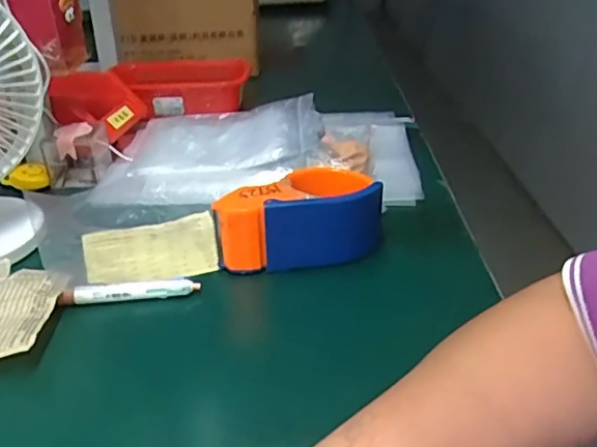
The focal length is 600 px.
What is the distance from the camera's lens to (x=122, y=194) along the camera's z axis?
23.52 inches

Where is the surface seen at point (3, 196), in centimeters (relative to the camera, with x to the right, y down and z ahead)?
(-29.1, -2.7, 58.7)

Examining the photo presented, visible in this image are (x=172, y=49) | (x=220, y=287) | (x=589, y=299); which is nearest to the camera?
(x=589, y=299)

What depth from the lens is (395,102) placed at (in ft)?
3.095

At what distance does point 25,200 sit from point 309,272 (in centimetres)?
29.9

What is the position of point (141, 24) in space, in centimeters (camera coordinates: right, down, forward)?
(-33.3, -42.3, 126.5)

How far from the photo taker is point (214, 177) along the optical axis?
60.1cm

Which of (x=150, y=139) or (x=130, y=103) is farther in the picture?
(x=130, y=103)

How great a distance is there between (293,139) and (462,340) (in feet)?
1.108

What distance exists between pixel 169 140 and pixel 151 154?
0.092 ft

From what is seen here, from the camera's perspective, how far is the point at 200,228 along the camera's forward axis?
1.819 feet

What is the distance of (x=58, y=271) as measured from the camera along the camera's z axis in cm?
47.7

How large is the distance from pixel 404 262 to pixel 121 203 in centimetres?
28.5

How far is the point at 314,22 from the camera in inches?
67.49

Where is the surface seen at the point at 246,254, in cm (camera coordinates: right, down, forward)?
(-4.2, 2.4, 47.5)

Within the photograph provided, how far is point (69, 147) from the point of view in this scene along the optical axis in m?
0.625

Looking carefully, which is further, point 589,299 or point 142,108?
point 142,108

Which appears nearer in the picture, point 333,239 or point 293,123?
point 333,239

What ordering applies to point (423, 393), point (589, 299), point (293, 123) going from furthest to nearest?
1. point (293, 123)
2. point (589, 299)
3. point (423, 393)

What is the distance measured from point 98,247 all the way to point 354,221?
8.89 inches

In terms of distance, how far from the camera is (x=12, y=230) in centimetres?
53.3

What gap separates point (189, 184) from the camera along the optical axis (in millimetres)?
598

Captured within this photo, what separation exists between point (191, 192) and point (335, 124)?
0.235 metres
